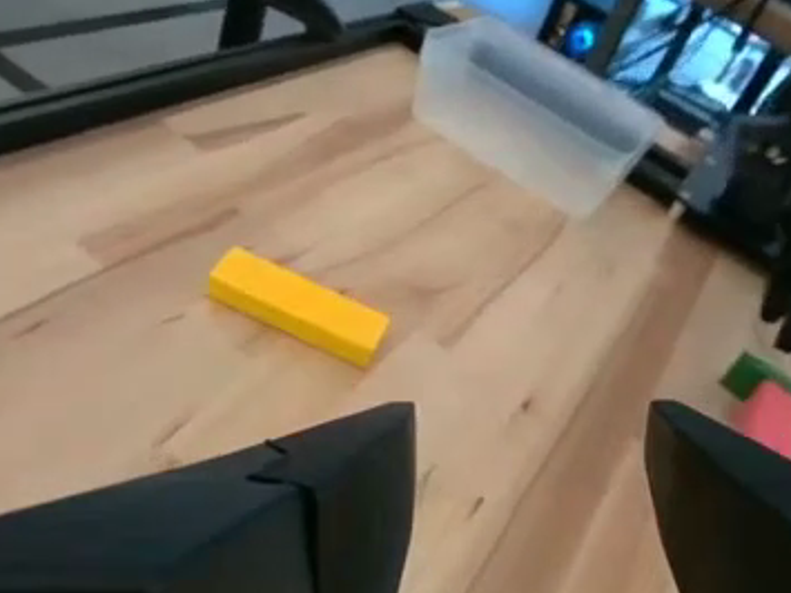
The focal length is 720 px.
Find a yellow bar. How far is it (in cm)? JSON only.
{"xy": [299, 304], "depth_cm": 36.3}
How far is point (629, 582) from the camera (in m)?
0.331
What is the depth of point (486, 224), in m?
0.511
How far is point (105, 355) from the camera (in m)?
0.316
